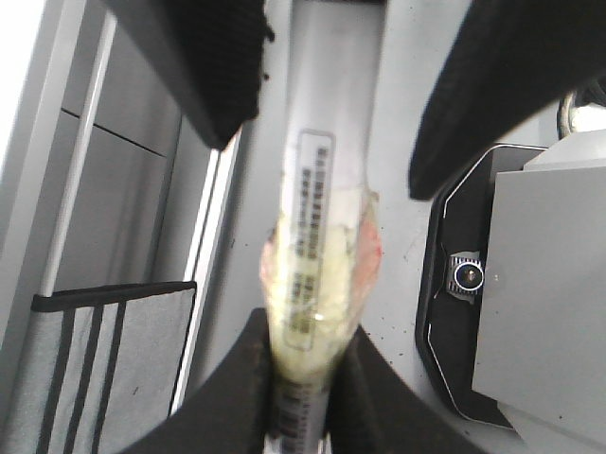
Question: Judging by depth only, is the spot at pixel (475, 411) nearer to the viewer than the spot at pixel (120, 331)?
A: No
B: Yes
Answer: A

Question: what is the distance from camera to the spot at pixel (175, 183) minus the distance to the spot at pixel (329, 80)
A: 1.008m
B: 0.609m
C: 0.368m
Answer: A

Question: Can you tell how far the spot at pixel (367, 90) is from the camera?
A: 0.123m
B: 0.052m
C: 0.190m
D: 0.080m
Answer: D

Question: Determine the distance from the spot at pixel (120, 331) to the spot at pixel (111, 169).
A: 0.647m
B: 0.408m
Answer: B

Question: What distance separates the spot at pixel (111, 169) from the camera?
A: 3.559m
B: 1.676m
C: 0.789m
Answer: C

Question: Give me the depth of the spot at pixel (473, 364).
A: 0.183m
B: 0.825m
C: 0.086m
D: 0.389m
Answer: B

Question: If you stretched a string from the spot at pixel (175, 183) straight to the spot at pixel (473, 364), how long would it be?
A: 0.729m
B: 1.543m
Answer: A

